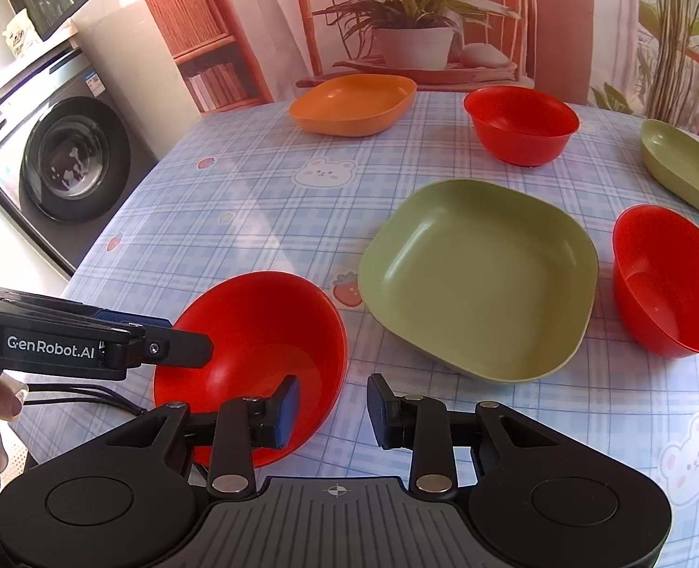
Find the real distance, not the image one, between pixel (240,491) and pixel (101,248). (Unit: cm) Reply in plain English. Best guess: 46.1 cm.
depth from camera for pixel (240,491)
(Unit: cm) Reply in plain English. Its depth is about 5.2 cm.
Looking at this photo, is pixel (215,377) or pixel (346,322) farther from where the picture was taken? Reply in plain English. Pixel (346,322) is deeper.
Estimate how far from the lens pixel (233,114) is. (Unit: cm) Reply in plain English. 54.2 cm, roughly.
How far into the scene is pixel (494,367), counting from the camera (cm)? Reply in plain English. Close to 19.5 cm.
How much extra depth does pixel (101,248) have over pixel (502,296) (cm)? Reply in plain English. Roughly 15.7 cm.
